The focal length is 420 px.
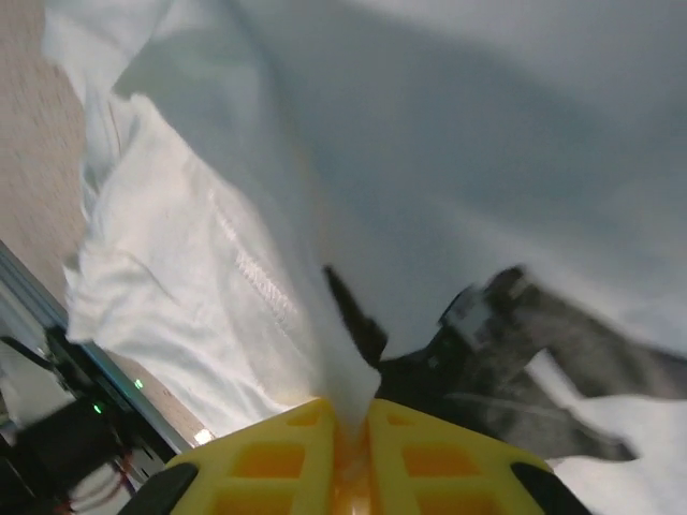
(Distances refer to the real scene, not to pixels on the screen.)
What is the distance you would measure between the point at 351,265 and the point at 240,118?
0.064 meters

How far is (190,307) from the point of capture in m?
0.218

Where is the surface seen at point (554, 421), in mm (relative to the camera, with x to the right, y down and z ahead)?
(64, 49, 127)

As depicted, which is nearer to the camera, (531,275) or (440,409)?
(531,275)

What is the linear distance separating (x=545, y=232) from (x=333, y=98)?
74 mm

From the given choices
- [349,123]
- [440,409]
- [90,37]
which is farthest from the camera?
[90,37]

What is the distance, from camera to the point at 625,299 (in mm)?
104

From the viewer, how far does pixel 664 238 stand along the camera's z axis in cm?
9.4

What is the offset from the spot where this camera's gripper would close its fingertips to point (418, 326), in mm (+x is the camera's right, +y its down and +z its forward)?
(24, -12, 52)

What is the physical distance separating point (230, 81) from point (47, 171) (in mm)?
205

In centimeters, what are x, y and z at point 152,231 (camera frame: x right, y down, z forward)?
(-9.5, -1.5, 20.8)

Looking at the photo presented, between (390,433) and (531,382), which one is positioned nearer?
(390,433)

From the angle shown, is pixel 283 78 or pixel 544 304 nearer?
pixel 544 304

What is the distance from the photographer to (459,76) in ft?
0.353

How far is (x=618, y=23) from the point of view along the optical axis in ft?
0.281

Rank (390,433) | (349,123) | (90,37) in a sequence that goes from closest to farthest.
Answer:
(390,433) → (349,123) → (90,37)

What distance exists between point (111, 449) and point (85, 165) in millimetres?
244

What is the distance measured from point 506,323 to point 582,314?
21 mm

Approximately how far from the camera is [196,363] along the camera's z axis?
9.31 inches

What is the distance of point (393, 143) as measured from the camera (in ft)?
0.410

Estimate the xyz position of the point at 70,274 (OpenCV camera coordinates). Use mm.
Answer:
(-184, 8, 279)

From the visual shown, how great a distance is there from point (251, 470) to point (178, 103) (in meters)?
0.135

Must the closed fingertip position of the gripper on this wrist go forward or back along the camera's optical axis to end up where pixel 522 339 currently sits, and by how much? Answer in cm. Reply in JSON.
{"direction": "forward", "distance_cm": 3.1}

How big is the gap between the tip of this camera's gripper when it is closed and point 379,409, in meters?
0.014

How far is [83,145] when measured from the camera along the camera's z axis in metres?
0.234

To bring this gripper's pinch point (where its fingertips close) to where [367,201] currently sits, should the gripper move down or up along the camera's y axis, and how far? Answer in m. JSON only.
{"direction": "up", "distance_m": 0.054}

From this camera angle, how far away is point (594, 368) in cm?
11.5
